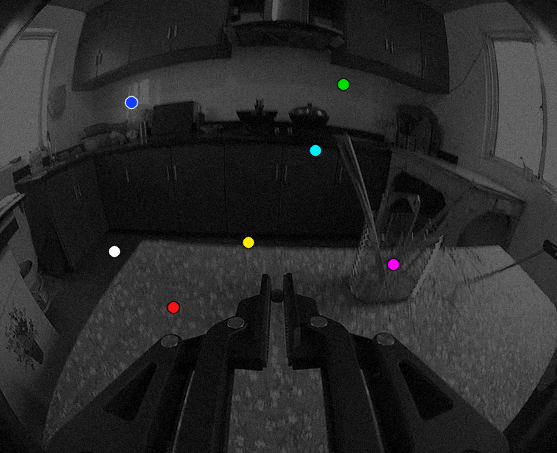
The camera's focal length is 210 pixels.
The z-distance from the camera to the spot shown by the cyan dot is 4.3 feet.
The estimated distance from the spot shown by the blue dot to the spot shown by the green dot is 6.6 feet.
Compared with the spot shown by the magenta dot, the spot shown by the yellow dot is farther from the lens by 4.1 feet.
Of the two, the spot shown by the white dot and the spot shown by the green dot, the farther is the spot shown by the green dot.
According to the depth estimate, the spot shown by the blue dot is 4.8 feet from the camera.
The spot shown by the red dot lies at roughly 0.9 feet from the camera.
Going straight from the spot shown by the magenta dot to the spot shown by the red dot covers 1.1 feet.
